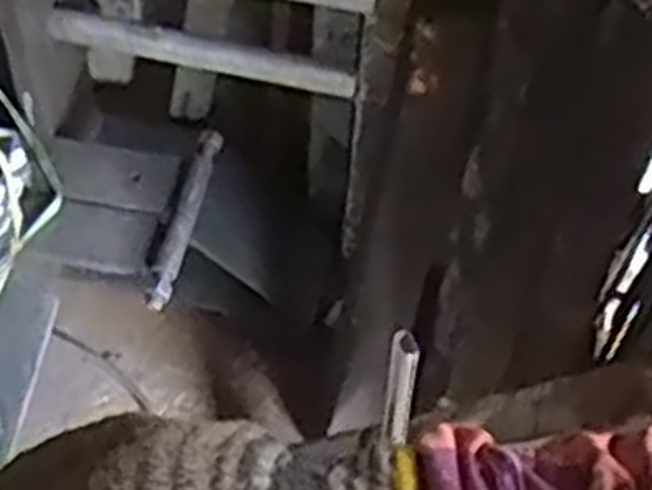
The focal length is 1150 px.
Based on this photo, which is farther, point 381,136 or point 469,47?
point 381,136

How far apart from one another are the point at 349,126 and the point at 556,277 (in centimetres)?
26.8

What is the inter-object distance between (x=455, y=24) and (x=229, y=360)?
617 millimetres

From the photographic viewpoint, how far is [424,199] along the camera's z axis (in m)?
1.149

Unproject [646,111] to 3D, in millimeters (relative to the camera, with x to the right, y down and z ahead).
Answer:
(300, -124, 1123)

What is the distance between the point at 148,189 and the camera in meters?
1.102

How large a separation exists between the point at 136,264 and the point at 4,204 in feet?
0.448

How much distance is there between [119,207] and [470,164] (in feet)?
1.082

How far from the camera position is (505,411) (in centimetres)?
98.6

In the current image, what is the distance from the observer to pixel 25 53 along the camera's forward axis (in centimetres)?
89.3

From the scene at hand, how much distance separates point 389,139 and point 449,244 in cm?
13.0

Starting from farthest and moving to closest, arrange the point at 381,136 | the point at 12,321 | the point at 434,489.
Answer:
the point at 381,136 → the point at 12,321 → the point at 434,489

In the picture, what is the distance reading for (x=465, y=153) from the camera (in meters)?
1.073

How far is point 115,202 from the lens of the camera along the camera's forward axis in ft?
3.586

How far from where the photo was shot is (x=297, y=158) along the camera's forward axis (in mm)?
1454

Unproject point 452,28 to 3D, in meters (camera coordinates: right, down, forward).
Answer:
(0.103, -0.177, 0.974)

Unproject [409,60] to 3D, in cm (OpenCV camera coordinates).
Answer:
(7.2, -16.1, 103.2)

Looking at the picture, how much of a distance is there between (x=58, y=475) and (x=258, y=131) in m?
1.092

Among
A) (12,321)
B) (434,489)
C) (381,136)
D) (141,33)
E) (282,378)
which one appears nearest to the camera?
(434,489)

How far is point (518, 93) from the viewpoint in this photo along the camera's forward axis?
3.215 feet

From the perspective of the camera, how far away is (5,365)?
1.010 meters

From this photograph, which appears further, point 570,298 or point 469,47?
point 570,298
